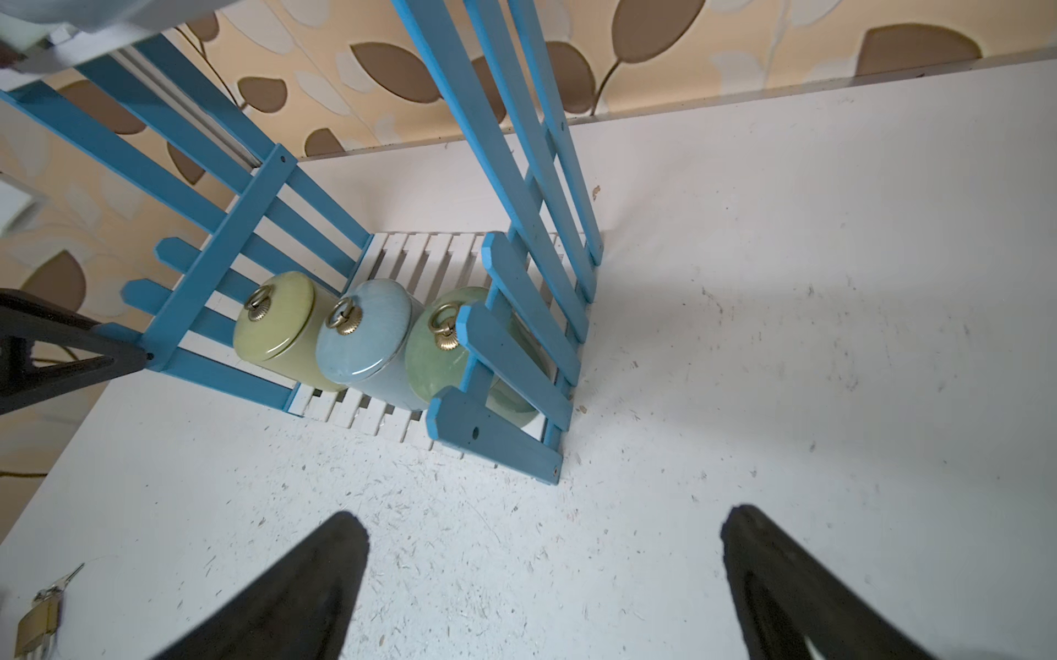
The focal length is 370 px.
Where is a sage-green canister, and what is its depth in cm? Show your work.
Location: (284, 312)
Edge pixels: (283, 375), (317, 284)
Size in the image = √((317 − 283)² + (375 − 284)²) = 97 px
Actual size ≈ 7.7 cm
Depth = focal length × actual size ÷ size in the image = 370 × 7.7 ÷ 97 = 29.4 cm
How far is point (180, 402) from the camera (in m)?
0.46
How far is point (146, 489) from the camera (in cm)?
41.7
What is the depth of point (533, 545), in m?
0.27
